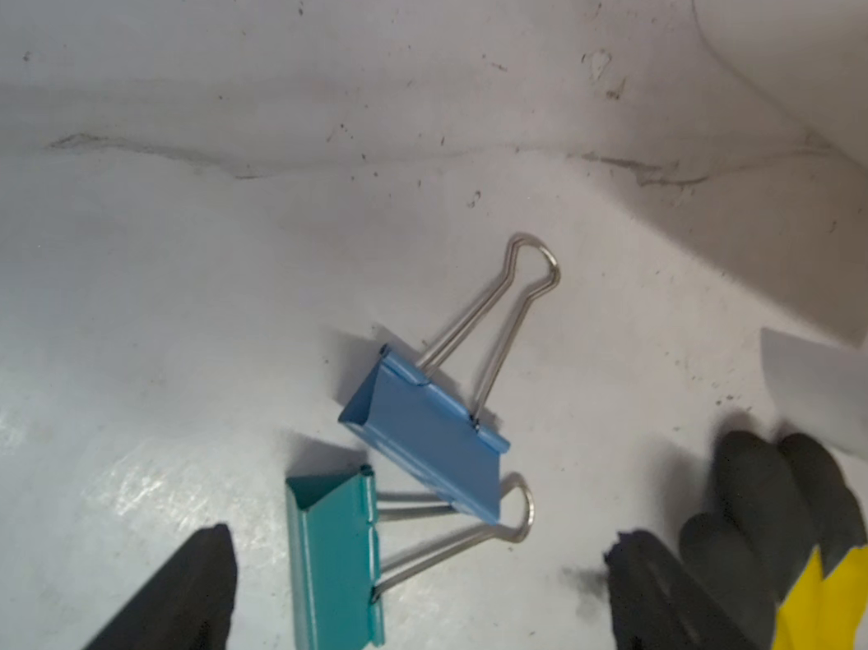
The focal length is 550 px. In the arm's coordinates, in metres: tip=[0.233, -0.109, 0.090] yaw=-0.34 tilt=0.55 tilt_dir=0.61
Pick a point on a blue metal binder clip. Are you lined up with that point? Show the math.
Blue metal binder clip: at (402, 413)
Where the gripper would land: (358, 437)
Offset right in the image ≈ 0.012 m
Offset up in the image ≈ 0.004 m
Image right, in the arm's axes = (cos(yaw), sin(yaw)) = (cos(-0.34), sin(-0.34)) = (0.943, -0.333)
Image up, in the arm's axes = (-sin(yaw), cos(yaw)) = (0.333, 0.943)
Move = offset right * image right + offset up * image up = 0.012 * (0.943, -0.333) + 0.004 * (0.333, 0.943) = (0.013, 0.000) m
New position = tip + move = (0.233, -0.109) + (0.013, 0.000) = (0.246, -0.109) m
Length of the move = sqrt(0.013^2 + 0.000^2) = 0.013 m
Lined up (within 0.02 m)? 0.013 < 0.02, so yes
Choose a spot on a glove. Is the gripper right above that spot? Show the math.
Glove: at (775, 554)
Where the gripper would land: (358, 437)
Offset right in the image ≈ 0.147 m
Offset up in the image ≈ -0.055 m
Image right, in the arm's axes = (cos(yaw), sin(yaw)) = (cos(-0.34), sin(-0.34)) = (0.943, -0.333)
Image up, in the arm's axes = (-sin(yaw), cos(yaw)) = (0.333, 0.943)
Move = offset right * image right + offset up * image up = 0.147 * (0.943, -0.333) + (-0.055) * (0.333, 0.943) = (0.120, -0.101) m
New position = tip + move = (0.233, -0.109) + (0.120, -0.101) = (0.353, -0.210) m
Length of the move = sqrt(0.120^2 + (-0.101)^2) = 0.157 m
Lined up (within 0.02 m)? 0.157 >= 0.02, so no
